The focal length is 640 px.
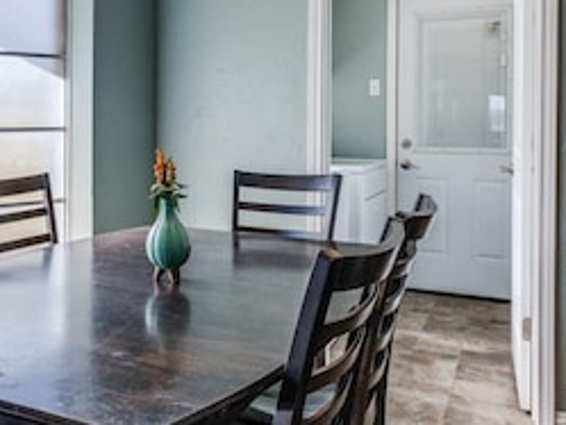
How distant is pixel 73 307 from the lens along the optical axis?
1381mm

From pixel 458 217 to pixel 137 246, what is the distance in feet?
9.89

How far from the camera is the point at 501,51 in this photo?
4.40 m

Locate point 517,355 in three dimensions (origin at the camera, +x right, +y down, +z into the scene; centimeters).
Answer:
(100, 61, 316)

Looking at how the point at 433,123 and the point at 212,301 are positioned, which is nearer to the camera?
the point at 212,301

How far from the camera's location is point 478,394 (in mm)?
3081

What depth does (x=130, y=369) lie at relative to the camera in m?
1.07

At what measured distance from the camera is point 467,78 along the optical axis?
450 centimetres

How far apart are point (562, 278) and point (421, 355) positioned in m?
0.98

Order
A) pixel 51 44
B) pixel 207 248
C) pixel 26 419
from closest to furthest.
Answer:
pixel 26 419
pixel 207 248
pixel 51 44

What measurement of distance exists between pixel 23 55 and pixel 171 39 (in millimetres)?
831

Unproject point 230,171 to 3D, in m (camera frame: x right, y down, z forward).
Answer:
(-0.28, -0.21, 3.24)

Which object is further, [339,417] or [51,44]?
[51,44]

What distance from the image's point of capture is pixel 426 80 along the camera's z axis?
461 cm

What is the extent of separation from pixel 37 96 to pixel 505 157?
3.04 m

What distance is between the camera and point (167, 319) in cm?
135

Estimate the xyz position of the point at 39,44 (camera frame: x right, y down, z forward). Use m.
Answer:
(-1.13, -0.78, 2.77)

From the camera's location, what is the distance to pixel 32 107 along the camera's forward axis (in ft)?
9.11

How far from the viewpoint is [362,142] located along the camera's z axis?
15.8 feet

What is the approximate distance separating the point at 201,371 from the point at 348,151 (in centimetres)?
389

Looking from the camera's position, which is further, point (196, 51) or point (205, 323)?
point (196, 51)

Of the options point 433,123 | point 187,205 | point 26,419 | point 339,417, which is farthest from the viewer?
point 433,123

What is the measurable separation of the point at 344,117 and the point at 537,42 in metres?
2.24
